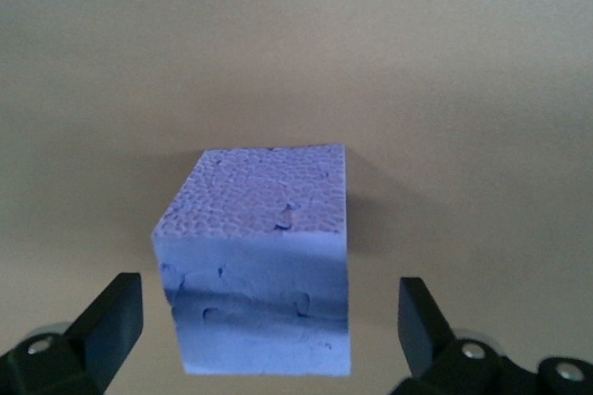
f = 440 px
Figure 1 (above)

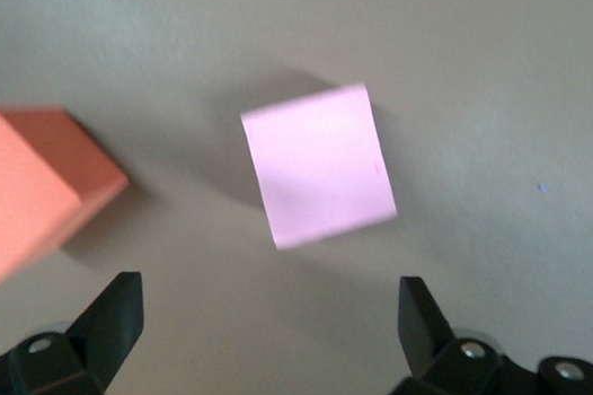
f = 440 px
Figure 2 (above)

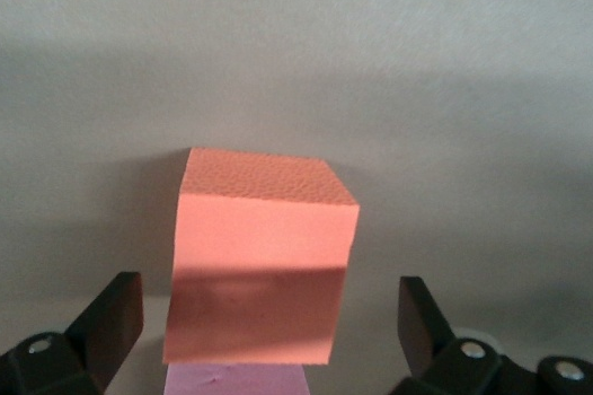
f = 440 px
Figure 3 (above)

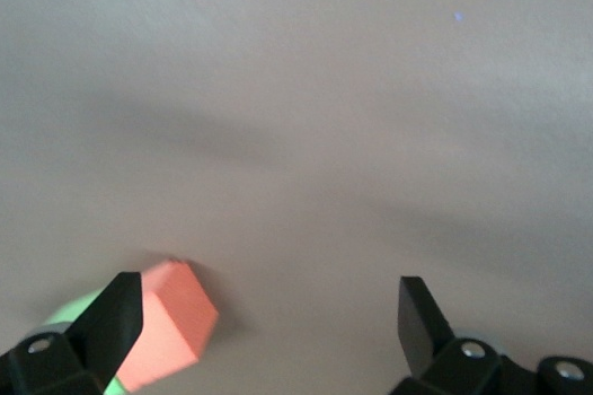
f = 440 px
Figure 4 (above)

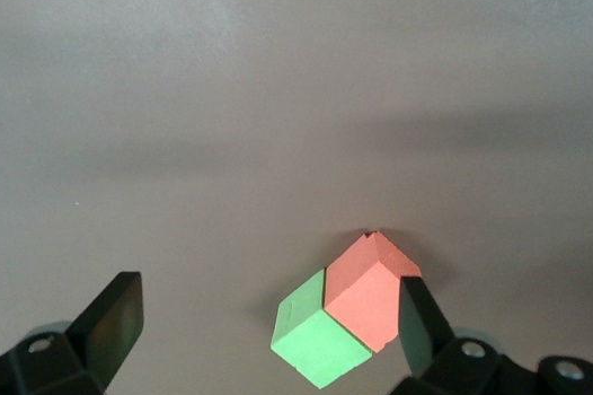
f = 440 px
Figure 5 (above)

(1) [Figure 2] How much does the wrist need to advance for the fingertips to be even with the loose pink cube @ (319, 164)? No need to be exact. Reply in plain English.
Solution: The approach depth from the fingertips to the loose pink cube @ (319, 164) is about 4 centimetres.
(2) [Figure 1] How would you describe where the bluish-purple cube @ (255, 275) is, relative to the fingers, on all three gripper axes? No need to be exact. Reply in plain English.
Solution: Your fingertips get to the bluish-purple cube @ (255, 275) if you move the hand 0 centimetres left, 2 centimetres up and 3 centimetres back.
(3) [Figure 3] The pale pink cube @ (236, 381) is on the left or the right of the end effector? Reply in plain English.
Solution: The side of the gripper that the pale pink cube @ (236, 381) is on is the left.
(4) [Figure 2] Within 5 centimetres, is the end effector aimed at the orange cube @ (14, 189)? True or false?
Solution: False.
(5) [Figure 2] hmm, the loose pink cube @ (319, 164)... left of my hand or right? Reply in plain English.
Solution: Measured against the claw, the loose pink cube @ (319, 164) lies right.
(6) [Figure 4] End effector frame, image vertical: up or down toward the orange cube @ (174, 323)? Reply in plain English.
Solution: To point straight at the orange cube @ (174, 323), the robot's hand shifts in its camera picture down.
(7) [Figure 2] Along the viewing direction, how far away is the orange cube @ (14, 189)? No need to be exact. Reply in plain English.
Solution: Measured from the camera, the orange cube @ (14, 189) is 20 centimetres away.
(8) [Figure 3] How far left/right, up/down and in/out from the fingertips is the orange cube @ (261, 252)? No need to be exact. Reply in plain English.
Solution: For the jaws to reach the orange cube @ (261, 252), they need to travel 0 centimetres left, 3 centimetres up and 2 centimetres back.
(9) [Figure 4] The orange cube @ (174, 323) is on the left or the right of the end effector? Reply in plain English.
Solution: Horizontally, the orange cube @ (174, 323) is offset from the gripper to the left.
